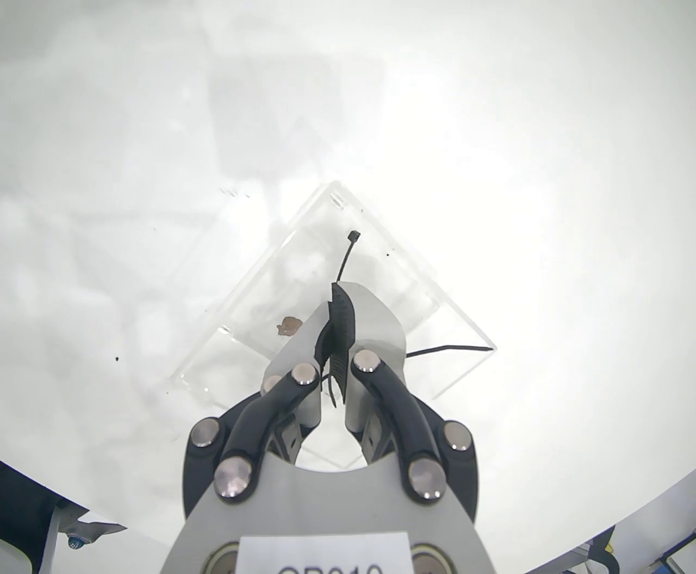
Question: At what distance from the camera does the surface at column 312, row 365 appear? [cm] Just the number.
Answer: 8.8

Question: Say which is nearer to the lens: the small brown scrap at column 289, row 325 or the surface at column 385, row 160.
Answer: surface at column 385, row 160

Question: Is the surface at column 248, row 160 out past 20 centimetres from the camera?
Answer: No

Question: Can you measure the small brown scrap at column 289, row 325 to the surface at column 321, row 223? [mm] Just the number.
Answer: 58

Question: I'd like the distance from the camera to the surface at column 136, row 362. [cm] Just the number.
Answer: 14.2

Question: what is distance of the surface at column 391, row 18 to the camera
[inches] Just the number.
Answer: 3.9

